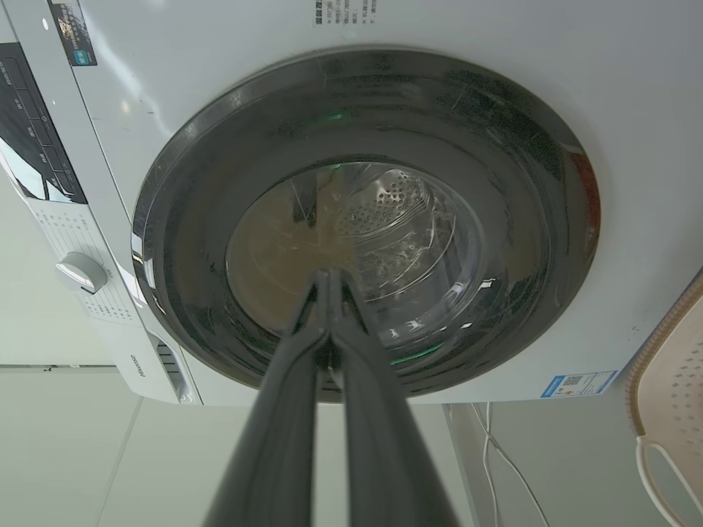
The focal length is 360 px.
1. What's the distance between pixel (x=348, y=32) and pixel (x=135, y=455) (cm)? No need to be exact.
about 130 centimeters
2. distance from pixel (x=690, y=233) to pixel (x=665, y=102) (cm)? No need to be exact.
about 20 centimeters
3. how far pixel (x=635, y=233) from pixel (x=274, y=299)
[cm] No need to be exact.
about 45 centimeters
4. Say the depth of pixel (x=635, y=233). [cm] No need to be exact.
about 44 centimeters
5. Does pixel (x=274, y=299) fall at a range of less than 20 centimeters from the camera? Return a boolean.
false
6. Find the distance between pixel (x=348, y=32) and the camera. [cm] No need to be exact.
about 28 centimeters
7. 250 centimeters: is pixel (x=135, y=455) farther than that from the camera? Return a boolean.
false
8. Say the depth of pixel (x=110, y=122). [cm] No need to be exact.
about 31 centimeters
